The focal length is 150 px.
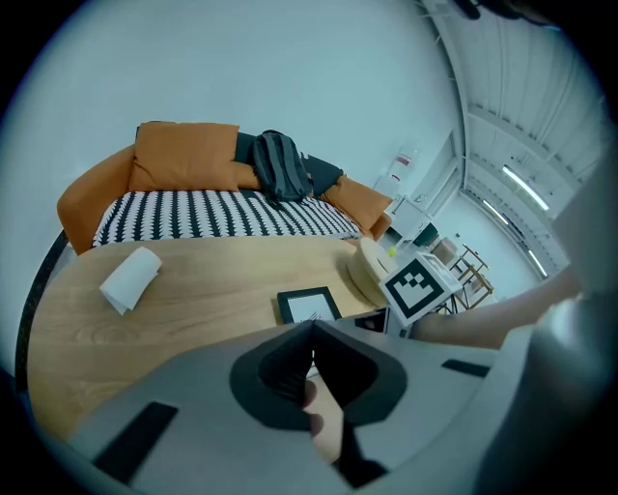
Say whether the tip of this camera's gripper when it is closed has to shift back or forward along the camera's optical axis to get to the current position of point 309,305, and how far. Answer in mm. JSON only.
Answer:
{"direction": "forward", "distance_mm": 157}

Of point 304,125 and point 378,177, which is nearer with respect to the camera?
point 304,125

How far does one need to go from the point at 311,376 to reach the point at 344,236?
0.761 meters

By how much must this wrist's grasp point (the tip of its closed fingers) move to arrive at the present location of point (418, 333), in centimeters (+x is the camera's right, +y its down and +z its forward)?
(11.2, 4.0, 1.4)

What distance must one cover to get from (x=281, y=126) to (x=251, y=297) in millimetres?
1082

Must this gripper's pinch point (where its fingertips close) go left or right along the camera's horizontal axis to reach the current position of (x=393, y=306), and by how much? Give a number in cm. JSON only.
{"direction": "right", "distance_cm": 9.1}

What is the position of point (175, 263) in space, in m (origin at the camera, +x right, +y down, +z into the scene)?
(-0.270, 0.031, 0.233)

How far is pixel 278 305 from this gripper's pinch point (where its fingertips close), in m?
0.189

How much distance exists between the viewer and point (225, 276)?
0.269 meters

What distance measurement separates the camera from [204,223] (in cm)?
45.2

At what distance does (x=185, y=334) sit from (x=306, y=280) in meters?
0.270

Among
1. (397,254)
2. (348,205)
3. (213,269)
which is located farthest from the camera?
(397,254)

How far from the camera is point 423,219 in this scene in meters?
2.248

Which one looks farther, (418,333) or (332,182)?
(332,182)

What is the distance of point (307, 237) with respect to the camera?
1.662 feet

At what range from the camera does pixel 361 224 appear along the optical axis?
1.049m

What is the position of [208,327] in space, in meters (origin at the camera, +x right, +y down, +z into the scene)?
(-0.161, 0.127, 0.189)

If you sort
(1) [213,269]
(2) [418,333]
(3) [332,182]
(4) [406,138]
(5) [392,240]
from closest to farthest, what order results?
1. (2) [418,333]
2. (1) [213,269]
3. (3) [332,182]
4. (4) [406,138]
5. (5) [392,240]

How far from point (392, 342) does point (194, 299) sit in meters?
0.288

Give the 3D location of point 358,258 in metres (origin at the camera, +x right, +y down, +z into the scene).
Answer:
(0.142, 0.030, 0.402)

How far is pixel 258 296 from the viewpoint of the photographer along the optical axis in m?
0.272

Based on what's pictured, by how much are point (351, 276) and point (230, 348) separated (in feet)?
1.348

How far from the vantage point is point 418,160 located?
1.352 metres

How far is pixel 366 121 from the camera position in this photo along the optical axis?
1.034 m

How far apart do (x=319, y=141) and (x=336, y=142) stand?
17.7 cm

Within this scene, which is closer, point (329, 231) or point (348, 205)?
point (329, 231)

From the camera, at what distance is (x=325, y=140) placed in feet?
3.403
